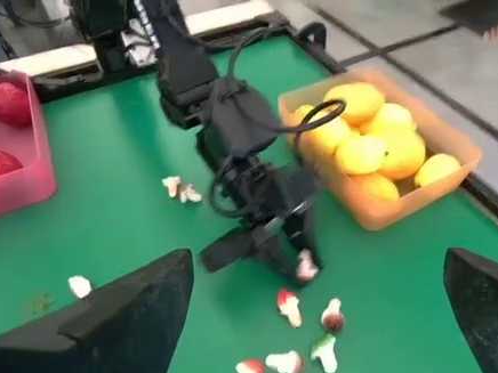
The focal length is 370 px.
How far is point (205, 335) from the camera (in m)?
0.409
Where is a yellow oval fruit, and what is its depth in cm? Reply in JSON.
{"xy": [442, 164], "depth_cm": 50.4}
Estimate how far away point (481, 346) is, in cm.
9.0
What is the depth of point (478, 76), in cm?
230.7
